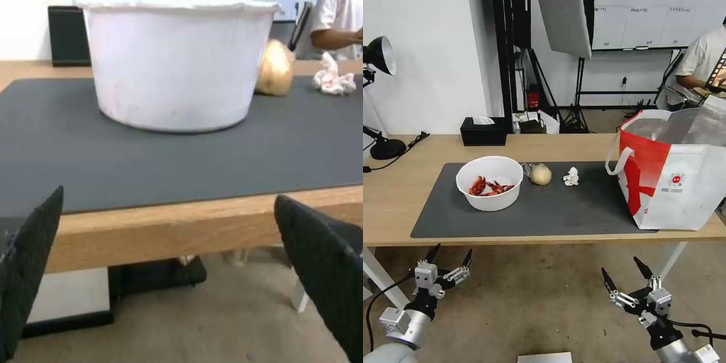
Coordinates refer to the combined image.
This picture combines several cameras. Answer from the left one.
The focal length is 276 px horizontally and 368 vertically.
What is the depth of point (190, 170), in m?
0.227
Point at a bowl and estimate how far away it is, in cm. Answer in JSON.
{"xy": [178, 61], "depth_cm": 25.6}
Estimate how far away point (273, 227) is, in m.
0.189
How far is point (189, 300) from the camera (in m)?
1.240
